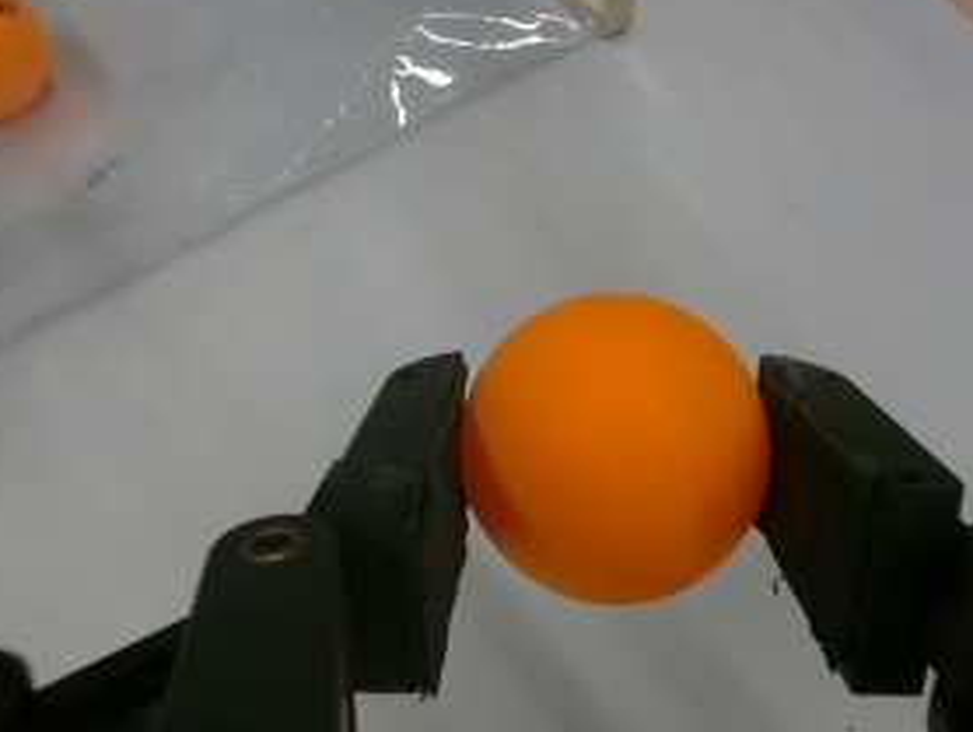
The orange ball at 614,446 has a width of 3 cm.
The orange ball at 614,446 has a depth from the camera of 8 cm.
